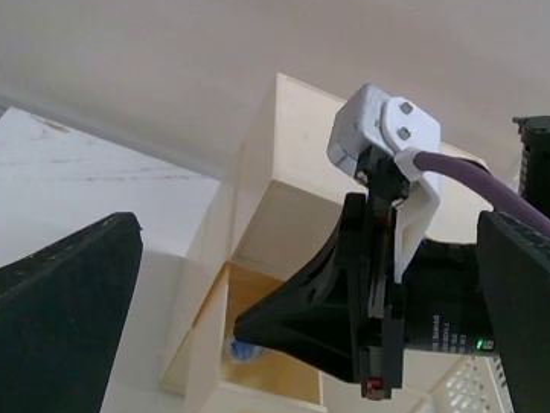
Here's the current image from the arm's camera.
> Depth of the surface at [526, 233] from the viewer?
About 0.119 m.
> Give the 3D distance separating the surface at [494, 61] and the surface at [185, 256].
It comes to 0.443 m.
> By how much does the camera's distance to the surface at [183, 115] exceed its distance to the surface at [275, 122]?
Approximately 0.314 m.
> Please report the distance between the lens and the surface at [431, 11].
Depth: 0.682 m.
> is the surface at [9, 203] nearer to camera compared to the surface at [494, 61]
Reply YES or NO.
YES
> What distance separates the surface at [185, 256] from the camera?
Its depth is about 0.661 m.
